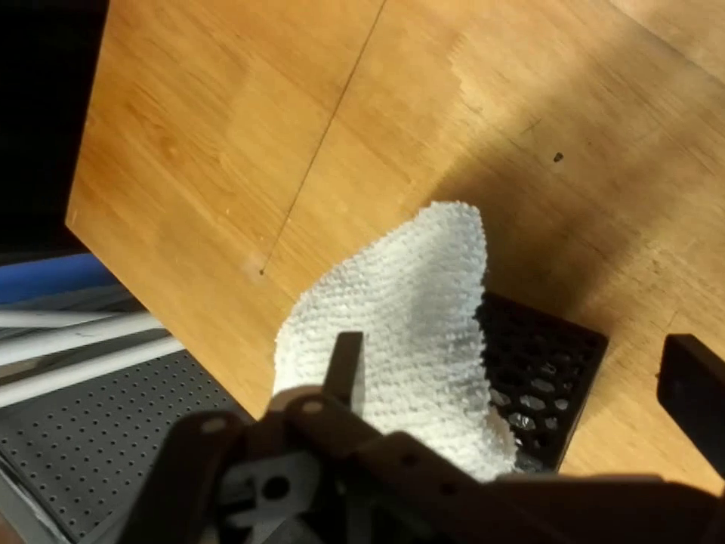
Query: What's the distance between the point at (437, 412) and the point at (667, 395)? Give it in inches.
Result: 2.8 in.
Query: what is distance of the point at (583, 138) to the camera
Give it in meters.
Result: 0.305 m.
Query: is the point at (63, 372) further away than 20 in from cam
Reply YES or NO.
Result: YES.
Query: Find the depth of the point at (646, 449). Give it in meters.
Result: 0.340 m.
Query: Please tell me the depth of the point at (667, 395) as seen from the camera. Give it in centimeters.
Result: 14.8 cm.
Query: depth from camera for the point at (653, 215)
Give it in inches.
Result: 11.7 in.
